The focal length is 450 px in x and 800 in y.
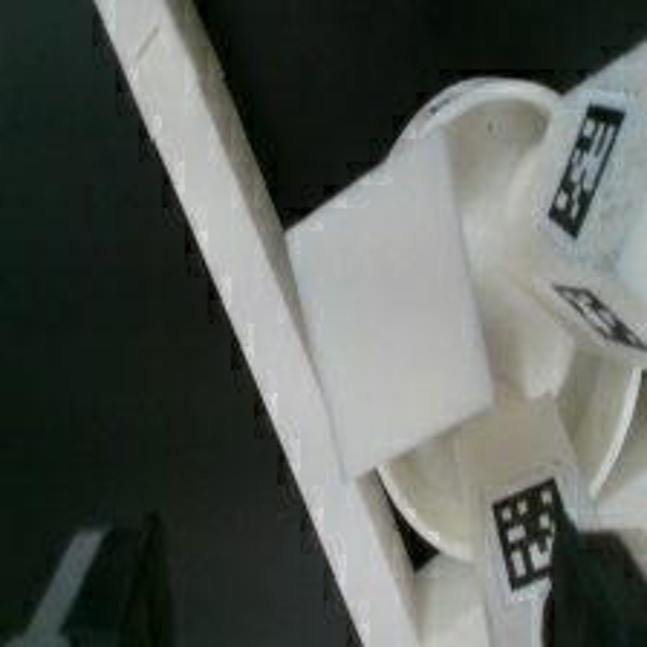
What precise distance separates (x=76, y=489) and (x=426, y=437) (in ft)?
0.637

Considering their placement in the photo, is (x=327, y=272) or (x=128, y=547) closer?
(x=128, y=547)

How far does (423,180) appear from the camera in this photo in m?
0.091

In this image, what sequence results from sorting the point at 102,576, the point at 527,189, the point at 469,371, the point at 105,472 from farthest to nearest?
1. the point at 105,472
2. the point at 527,189
3. the point at 469,371
4. the point at 102,576

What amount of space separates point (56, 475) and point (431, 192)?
0.211m

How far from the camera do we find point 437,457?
190mm

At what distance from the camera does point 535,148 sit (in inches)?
6.19

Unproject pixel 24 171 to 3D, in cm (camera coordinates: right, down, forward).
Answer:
(-13.2, -3.6, 19.9)

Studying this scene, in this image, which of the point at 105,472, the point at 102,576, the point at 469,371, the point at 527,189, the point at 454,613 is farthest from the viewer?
the point at 105,472

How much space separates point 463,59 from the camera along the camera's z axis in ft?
0.574

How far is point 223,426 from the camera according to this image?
0.212 m

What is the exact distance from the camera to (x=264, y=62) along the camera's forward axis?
18.2cm

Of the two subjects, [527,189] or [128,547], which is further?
[527,189]

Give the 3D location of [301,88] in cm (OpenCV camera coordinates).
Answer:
(-1.1, -5.2, 18.2)

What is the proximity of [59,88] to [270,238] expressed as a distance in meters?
0.099

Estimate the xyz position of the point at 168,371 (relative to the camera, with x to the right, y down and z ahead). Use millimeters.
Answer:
(-73, 14, 209)

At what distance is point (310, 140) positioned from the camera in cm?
18.5

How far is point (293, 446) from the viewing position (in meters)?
0.176

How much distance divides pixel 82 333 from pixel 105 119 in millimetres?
57

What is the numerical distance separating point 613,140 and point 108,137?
0.182 metres

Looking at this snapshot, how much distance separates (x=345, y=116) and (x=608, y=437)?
0.119 m

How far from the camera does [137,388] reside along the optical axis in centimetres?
21.2

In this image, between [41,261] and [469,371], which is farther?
[41,261]
